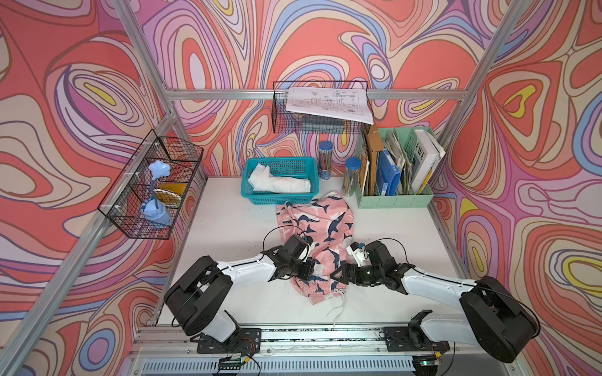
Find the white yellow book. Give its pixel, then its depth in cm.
(429, 152), 94.4 cm
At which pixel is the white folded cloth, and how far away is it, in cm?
(261, 179), 111.7 cm
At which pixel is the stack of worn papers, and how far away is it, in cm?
(406, 185), 101.9 cm
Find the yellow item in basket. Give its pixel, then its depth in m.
(171, 194), 0.719 m
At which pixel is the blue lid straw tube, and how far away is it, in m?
(353, 166), 0.980 m
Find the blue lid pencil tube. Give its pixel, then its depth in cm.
(324, 156), 110.9 cm
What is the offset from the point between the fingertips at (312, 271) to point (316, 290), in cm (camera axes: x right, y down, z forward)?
1.0, 4.6, -6.4
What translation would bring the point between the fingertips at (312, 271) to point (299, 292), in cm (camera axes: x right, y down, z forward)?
-5.1, 6.2, -4.0
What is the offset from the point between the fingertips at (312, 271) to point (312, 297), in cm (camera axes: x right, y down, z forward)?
-0.2, 7.7, -5.4
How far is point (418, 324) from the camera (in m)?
0.65
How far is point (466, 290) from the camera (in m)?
0.47
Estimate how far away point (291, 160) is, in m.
1.18
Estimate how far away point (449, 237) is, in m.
1.05
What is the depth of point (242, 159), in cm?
118.6
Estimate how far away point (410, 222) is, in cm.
104.7
